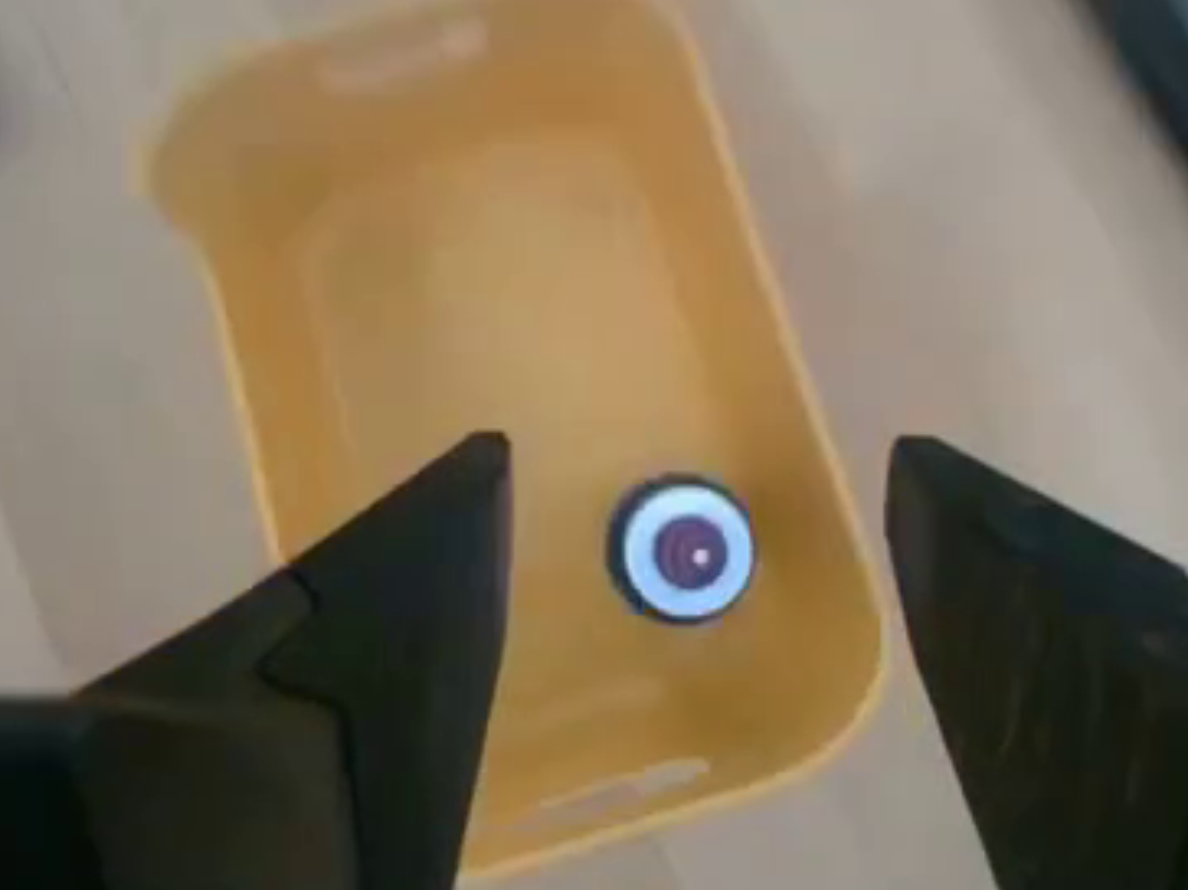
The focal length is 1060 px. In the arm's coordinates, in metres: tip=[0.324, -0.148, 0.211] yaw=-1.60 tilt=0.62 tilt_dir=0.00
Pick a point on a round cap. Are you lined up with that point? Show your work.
Round cap: at (685, 554)
Where the gripper would land if lowered vertically: (651, 540)
Error right in the image: about 0.007 m
Error up in the image: about -0.003 m
Image right, in the arm's axes = (cos(yaw), sin(yaw)) = (cos(-1.60), sin(-1.60)) = (-0.029, -1.000)
Image up, in the arm's axes = (-sin(yaw), cos(yaw)) = (1.000, -0.029)
Move = error right * image right + error up * image up = 0.007 * (-0.029, -1.000) + (-0.003) * (1.000, -0.029) = (-0.003, -0.007) m
New position = tip + move = (0.324, -0.148) + (-0.003, -0.007) = (0.321, -0.155) m
Length of the move = sqrt((-0.003)^2 + (-0.007)^2) = 0.008 m
Lined up (within 0.02 m)? 0.008 < 0.02, so yes
